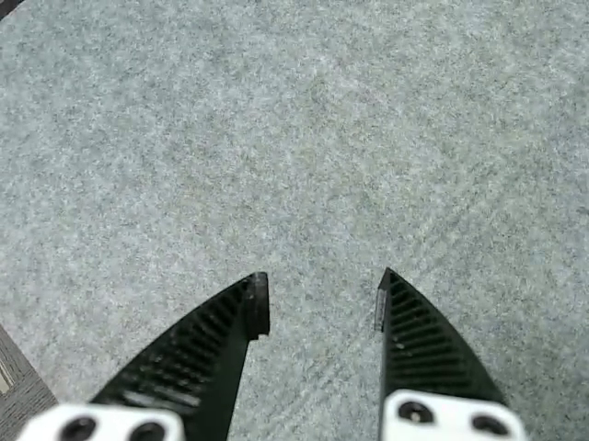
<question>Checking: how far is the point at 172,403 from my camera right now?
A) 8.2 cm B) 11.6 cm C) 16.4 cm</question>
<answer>A</answer>
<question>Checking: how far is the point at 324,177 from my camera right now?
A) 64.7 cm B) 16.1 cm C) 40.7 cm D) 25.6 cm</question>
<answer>D</answer>
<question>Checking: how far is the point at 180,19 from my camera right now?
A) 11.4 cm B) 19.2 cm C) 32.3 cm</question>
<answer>C</answer>
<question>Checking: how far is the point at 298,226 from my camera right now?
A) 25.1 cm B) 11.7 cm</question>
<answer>A</answer>
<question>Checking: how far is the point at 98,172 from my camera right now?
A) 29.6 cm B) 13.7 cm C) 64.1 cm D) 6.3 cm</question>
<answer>A</answer>
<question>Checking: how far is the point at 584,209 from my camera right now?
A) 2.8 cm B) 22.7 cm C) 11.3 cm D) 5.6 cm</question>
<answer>B</answer>
